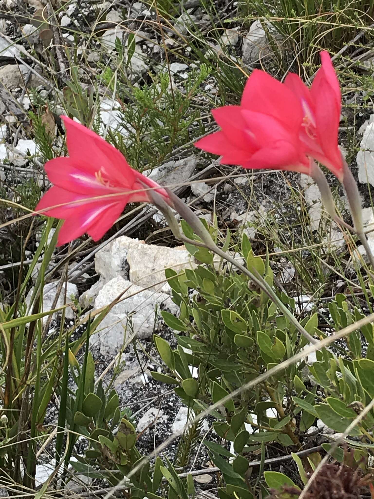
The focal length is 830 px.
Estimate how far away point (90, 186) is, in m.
0.418
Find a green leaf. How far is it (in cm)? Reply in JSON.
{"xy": [334, 419], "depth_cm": 48.3}
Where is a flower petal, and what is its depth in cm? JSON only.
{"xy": [327, 124], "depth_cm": 39.5}
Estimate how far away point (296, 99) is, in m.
0.397
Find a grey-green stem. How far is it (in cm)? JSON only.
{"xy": [218, 250], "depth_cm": 42.2}
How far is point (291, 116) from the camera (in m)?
0.391
